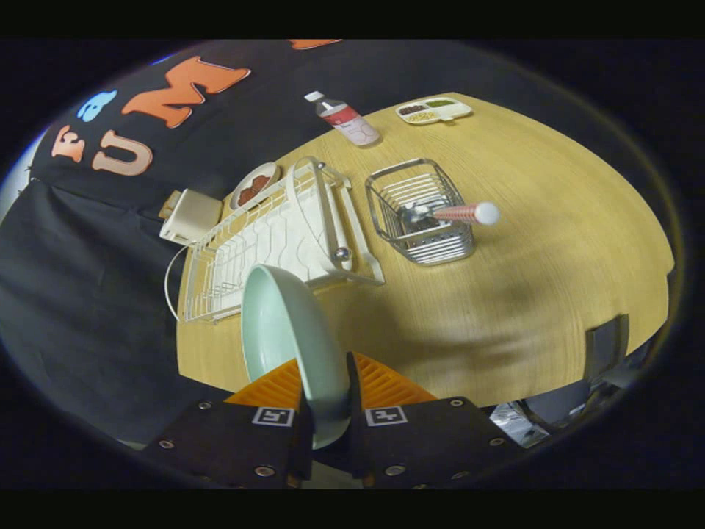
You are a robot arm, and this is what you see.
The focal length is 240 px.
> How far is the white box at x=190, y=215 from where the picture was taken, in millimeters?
570mm
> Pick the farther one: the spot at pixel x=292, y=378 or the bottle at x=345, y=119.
the bottle at x=345, y=119
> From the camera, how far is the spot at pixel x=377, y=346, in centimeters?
27cm
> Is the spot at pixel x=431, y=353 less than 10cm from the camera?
no
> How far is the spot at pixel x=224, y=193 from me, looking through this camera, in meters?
0.76m
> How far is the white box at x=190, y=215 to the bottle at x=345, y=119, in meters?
0.52m
